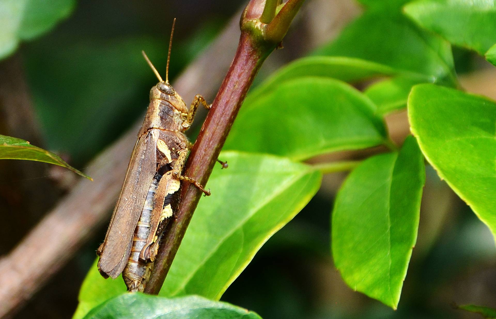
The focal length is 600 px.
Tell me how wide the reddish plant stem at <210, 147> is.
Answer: 3 millimetres
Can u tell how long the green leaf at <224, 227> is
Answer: 39 millimetres
